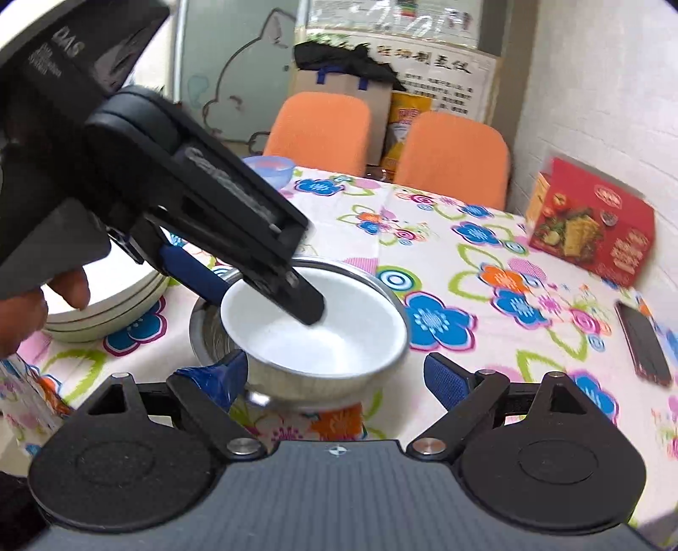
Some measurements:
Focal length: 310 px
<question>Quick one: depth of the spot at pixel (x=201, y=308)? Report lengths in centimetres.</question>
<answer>20.5 cm</answer>
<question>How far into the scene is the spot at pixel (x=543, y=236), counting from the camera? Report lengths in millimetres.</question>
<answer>443 mm</answer>
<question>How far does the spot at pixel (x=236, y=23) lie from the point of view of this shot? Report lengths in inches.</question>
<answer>49.1 in</answer>
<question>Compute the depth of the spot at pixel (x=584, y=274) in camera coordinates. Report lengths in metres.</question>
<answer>0.411 m</answer>
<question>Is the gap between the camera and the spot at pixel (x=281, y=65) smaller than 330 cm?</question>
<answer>Yes</answer>
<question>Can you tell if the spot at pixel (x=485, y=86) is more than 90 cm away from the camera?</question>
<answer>Yes</answer>
